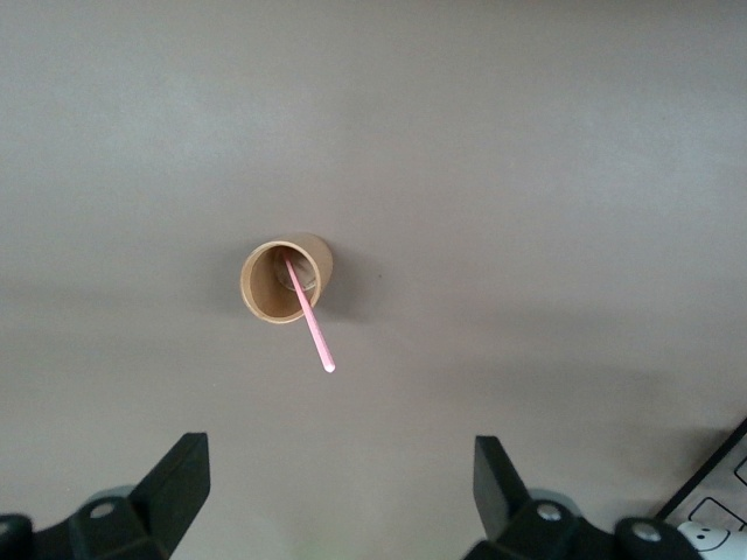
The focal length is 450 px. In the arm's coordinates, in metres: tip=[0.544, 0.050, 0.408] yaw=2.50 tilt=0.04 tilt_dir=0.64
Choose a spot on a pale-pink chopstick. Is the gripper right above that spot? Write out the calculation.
Pale-pink chopstick: at (328, 362)
Where the gripper would land: (368, 278)
Error right in the picture ≈ -0.031 m
Error up in the picture ≈ -0.044 m
Picture right, in the arm's axes = (cos(yaw), sin(yaw)) = (cos(2.50), sin(2.50)) = (-0.801, 0.598)
Picture up, in the arm's axes = (-sin(yaw), cos(yaw)) = (-0.598, -0.801)
Move = error right × picture right + error up × picture up = -0.031 × (-0.801, 0.598) + (-0.044) × (-0.598, -0.801) = (0.051, 0.017) m
Target = tip + move = (0.544, 0.050) + (0.051, 0.017) = (0.595, 0.067) m
Length of the move = √(0.051² + 0.017²) = 0.054 m
Lined up (within 0.02 m)? 0.054 ≥ 0.02, so no
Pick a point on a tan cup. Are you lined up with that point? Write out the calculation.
Tan cup: at (269, 294)
Where the gripper would land: (368, 278)
Error right in the picture ≈ -0.106 m
Error up in the picture ≈ -0.005 m
Picture right, in the arm's axes = (cos(yaw), sin(yaw)) = (cos(2.50), sin(2.50)) = (-0.801, 0.598)
Picture up, in the arm's axes = (-sin(yaw), cos(yaw)) = (-0.598, -0.801)
Move = error right × picture right + error up × picture up = -0.106 × (-0.801, 0.598) + (-0.005) × (-0.598, -0.801) = (0.088, -0.059) m
Target = tip + move = (0.544, 0.050) + (0.088, -0.059) = (0.632, -0.009) m
Length of the move = √(0.088² + (-0.059)²) = 0.106 m
Lined up (within 0.02 m)? 0.106 ≥ 0.02, so no
